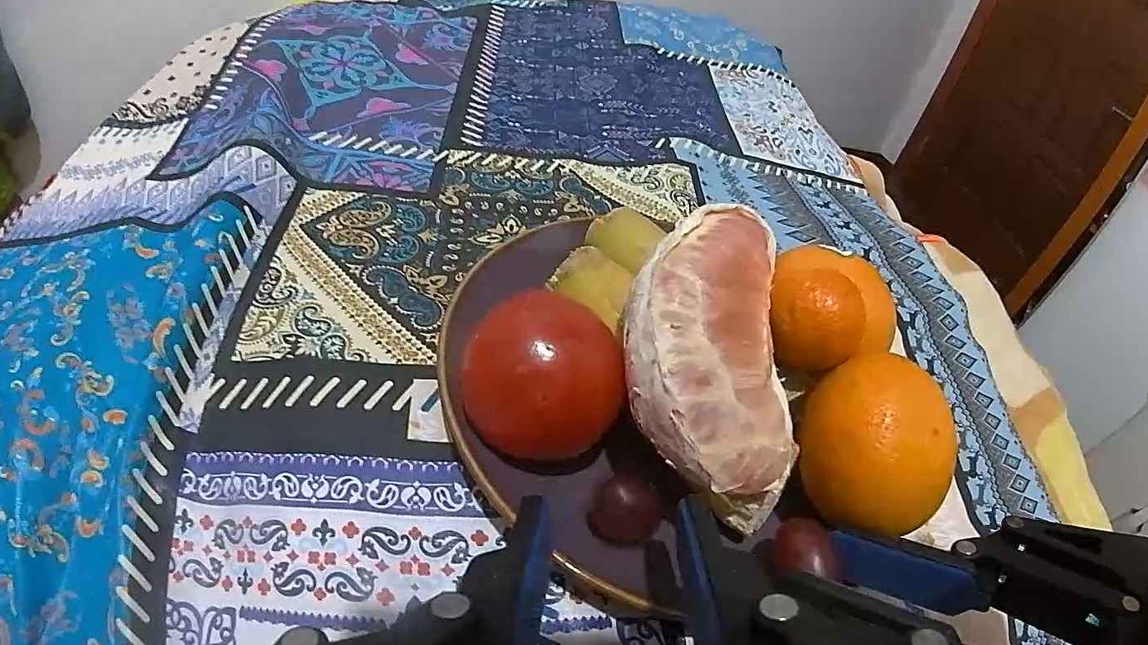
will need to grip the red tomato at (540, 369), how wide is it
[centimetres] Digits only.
4.6
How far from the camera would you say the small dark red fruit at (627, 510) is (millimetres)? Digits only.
141
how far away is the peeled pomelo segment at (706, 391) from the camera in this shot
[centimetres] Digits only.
13.0
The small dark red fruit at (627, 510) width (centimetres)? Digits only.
2.1
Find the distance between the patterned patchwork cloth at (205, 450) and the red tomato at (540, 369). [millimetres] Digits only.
125
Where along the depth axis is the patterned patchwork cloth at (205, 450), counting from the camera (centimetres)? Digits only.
13.2
